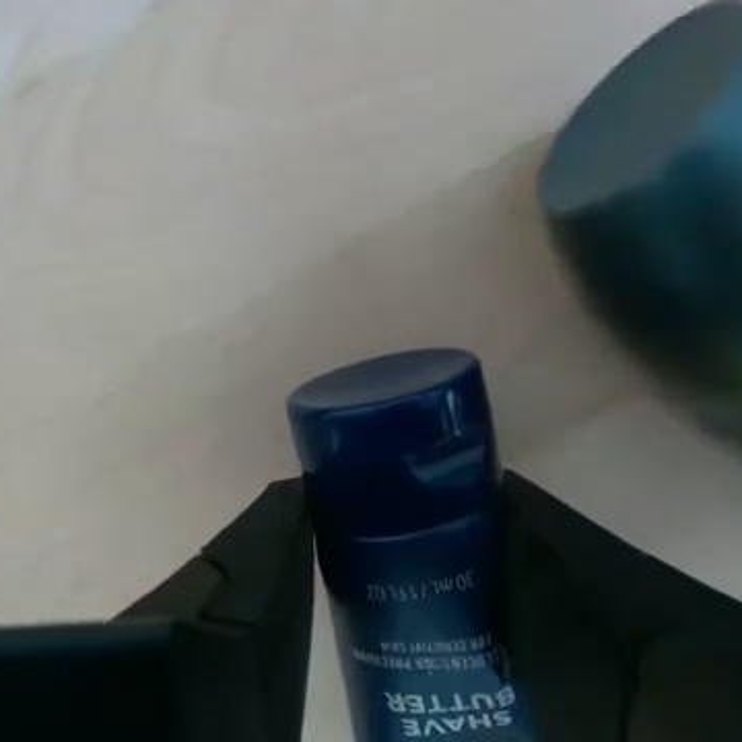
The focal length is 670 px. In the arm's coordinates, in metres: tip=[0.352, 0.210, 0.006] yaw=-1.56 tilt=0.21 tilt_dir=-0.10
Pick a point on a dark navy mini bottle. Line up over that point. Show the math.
Dark navy mini bottle: pixel (400, 538)
Going straight down, the gripper lands at: (401, 493)
Gap right in the image ≈ -0.003 m
Gap up in the image ≈ 0.002 m
Image right, in the arm's axes = (cos(yaw), sin(yaw)) = (cos(-1.56), sin(-1.56)) = (0.011, -1.000)
Image up, in the arm's axes = (-sin(yaw), cos(yaw)) = (1.000, 0.011)
Move = gap right × image right + gap up × image up = -0.003 × (0.011, -1.000) + 0.002 × (1.000, 0.011) = (0.002, 0.003) m
New position = tip + move = (0.352, 0.210) + (0.002, 0.003) = (0.354, 0.213) m
Length of the move = √(0.002² + 0.003²) = 0.004 m
Lined up before moving (within 0.02 m)? 0.004 < 0.02, so yes
